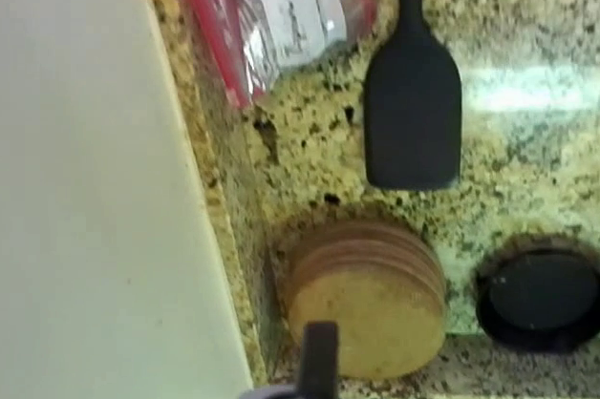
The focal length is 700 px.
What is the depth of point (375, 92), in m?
0.667
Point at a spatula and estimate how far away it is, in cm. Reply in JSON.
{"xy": [414, 110], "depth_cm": 67.3}
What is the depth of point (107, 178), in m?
0.471
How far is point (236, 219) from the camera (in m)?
0.695
